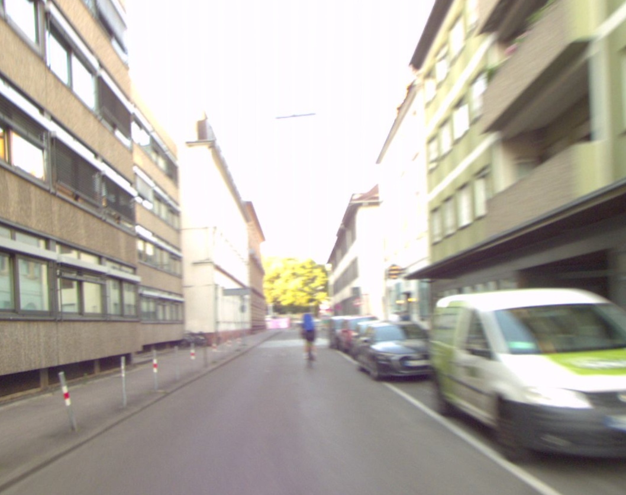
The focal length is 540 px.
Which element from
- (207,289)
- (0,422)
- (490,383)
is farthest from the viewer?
(207,289)

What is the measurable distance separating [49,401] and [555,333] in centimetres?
1004

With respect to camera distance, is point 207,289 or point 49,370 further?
point 207,289

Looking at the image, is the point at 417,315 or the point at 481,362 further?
the point at 417,315

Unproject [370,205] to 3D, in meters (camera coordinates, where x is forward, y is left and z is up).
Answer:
(48.61, -4.79, 3.34)

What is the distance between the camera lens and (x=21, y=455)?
6542 millimetres

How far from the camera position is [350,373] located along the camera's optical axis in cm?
1613

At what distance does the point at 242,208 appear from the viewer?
58.5 meters

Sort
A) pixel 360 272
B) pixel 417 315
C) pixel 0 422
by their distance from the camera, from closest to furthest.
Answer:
pixel 0 422 < pixel 417 315 < pixel 360 272

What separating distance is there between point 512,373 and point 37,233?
34.1ft

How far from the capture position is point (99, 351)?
48.2 feet

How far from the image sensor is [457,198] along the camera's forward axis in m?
20.1

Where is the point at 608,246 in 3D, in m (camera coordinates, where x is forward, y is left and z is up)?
(10.52, -5.34, -0.06)

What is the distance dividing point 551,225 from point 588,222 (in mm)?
707

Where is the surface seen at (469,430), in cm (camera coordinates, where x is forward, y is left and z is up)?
(761, -221, -263)

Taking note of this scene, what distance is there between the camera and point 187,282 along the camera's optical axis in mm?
36543

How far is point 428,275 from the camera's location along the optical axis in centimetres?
2112

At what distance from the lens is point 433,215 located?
77.5 feet

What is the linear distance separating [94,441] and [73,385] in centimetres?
695

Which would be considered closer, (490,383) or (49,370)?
(490,383)

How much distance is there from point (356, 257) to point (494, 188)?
37.3 m

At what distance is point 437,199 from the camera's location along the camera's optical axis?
74.9 ft

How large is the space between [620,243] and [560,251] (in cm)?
215
